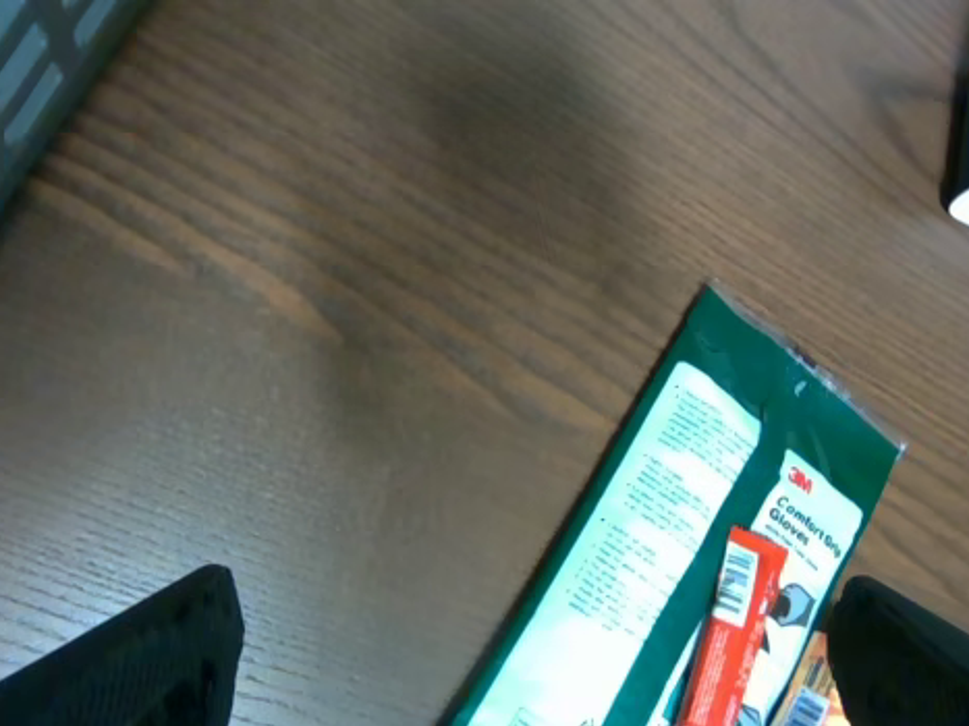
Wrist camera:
Question for the scene: gripper goes 8 cm ahead in its facing direction — is the green packet still beyond it?
Answer: Yes.
Lateral offset, tool tip to the green packet? In cm, please. No need to be exact.
Answer: Right by 10 cm.
